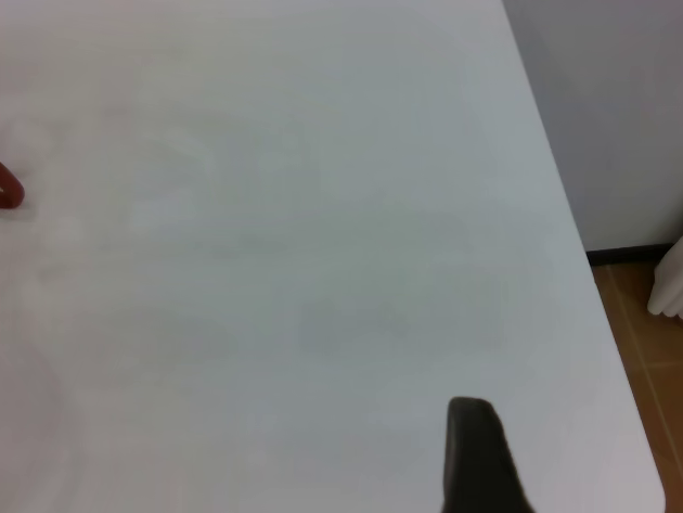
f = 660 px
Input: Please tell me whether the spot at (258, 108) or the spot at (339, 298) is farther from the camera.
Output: It would be the spot at (258, 108).
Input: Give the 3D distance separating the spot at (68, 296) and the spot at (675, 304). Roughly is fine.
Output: ~1.49 meters
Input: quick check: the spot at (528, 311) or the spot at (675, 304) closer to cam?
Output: It's the spot at (528, 311).
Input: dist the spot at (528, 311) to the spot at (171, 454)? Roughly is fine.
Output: About 0.29 meters.
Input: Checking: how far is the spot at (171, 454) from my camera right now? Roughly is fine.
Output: Its depth is about 0.46 meters.
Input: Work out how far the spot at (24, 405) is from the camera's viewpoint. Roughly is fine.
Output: Close to 0.47 meters.
